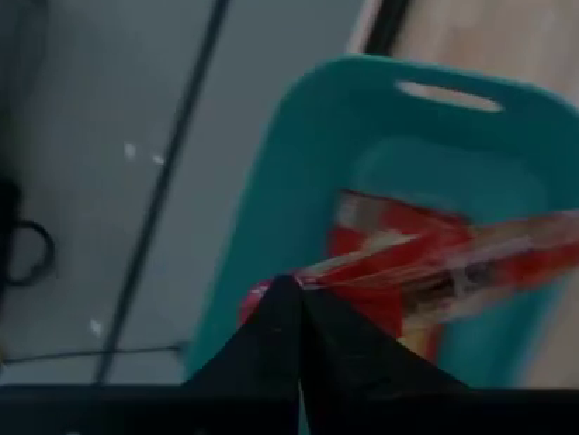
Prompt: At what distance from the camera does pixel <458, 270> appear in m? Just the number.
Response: 0.12

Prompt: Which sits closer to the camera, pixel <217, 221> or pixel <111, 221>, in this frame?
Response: pixel <217, 221>

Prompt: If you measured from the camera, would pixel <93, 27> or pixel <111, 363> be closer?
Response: pixel <111, 363>

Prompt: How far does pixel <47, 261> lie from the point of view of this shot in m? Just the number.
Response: 1.91

